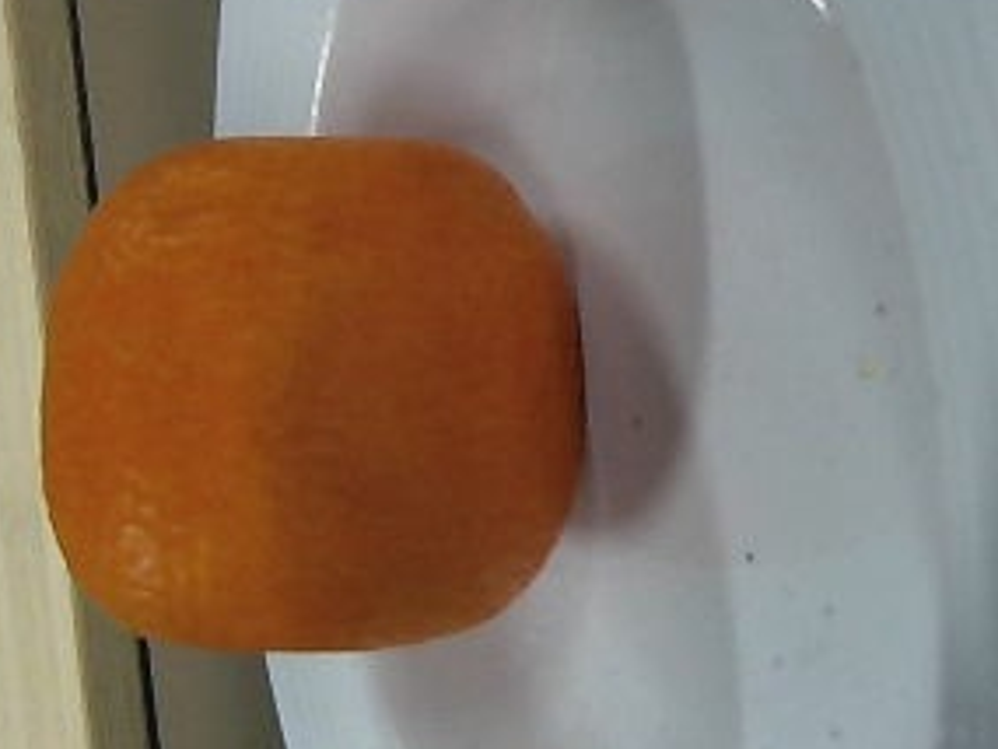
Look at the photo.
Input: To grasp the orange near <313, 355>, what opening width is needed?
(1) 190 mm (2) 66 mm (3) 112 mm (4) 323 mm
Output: (2) 66 mm
